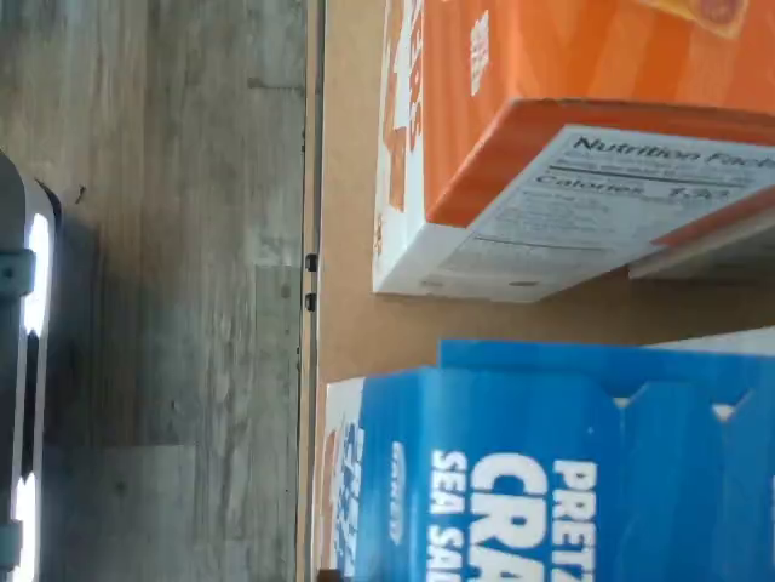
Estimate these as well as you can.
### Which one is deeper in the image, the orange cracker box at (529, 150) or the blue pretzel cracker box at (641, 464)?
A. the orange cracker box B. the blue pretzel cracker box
A

